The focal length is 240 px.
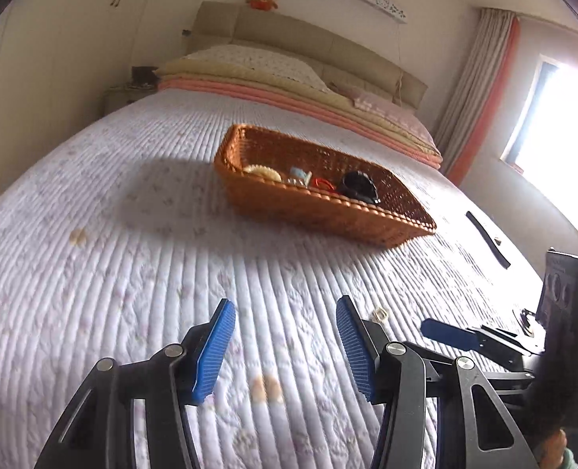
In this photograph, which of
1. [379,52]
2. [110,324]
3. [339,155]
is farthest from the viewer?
[379,52]

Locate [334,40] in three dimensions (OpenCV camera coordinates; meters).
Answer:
(0.326, -1.385, 1.315)

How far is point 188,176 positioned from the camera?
0.987 ft

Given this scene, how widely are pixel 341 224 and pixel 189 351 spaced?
0.743 ft

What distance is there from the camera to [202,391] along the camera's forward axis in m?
0.063

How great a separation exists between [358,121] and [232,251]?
1213 mm

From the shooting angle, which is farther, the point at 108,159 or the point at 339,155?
the point at 339,155

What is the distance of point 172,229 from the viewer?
0.711ft

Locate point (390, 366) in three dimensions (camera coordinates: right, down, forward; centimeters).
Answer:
(3.3, 4.3, 6.7)

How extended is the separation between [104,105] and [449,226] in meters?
1.940

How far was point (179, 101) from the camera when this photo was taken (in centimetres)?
65.8

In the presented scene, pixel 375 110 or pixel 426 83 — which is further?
pixel 426 83

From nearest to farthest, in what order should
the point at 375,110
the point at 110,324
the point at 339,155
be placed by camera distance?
the point at 110,324 → the point at 339,155 → the point at 375,110

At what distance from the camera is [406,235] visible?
0.285m

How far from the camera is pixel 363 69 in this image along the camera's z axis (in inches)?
57.79

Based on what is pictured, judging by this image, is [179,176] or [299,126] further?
[299,126]

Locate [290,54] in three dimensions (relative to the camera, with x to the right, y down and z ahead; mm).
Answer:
(13, -1235, 1340)

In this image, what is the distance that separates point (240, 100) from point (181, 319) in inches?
39.44

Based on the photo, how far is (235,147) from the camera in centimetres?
30.5

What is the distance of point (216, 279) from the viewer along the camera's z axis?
19.1cm

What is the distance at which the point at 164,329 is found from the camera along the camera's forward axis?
0.460 feet

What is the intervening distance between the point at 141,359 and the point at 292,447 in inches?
4.22

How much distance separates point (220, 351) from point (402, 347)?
0.071 meters
